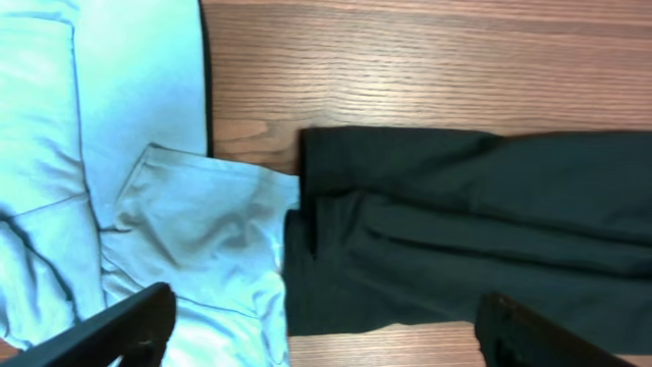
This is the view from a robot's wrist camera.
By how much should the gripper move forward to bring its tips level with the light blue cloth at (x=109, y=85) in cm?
16.6 cm.
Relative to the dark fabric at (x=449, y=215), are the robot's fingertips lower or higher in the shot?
Lower.
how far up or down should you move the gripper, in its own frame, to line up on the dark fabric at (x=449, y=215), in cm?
Down: 8.2 cm.
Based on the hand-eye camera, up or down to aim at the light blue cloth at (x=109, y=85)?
Up.
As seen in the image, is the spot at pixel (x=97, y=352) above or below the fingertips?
Below.
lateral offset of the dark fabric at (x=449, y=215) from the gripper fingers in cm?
Right: 10.9 cm.
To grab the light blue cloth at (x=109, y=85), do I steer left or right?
Left.
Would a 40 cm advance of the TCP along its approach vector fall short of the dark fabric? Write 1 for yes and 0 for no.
0
